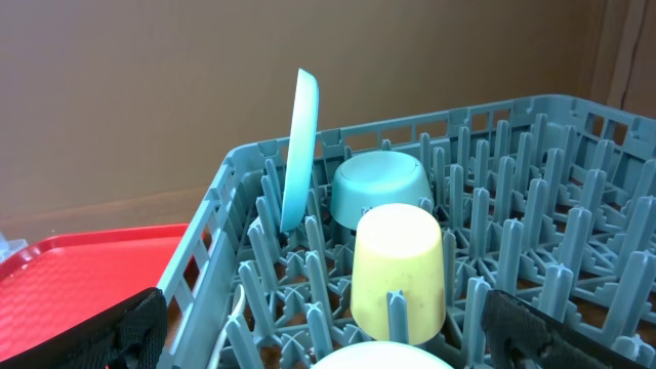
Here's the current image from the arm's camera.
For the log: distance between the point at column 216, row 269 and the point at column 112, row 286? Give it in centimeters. 17.7 centimeters
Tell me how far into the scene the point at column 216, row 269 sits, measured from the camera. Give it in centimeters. 32.1 centimeters
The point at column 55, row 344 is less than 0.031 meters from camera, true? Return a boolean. false
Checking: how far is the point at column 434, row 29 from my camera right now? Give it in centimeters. 53.9 centimeters
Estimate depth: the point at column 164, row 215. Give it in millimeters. 547 millimeters
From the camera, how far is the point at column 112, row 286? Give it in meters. 0.399 meters
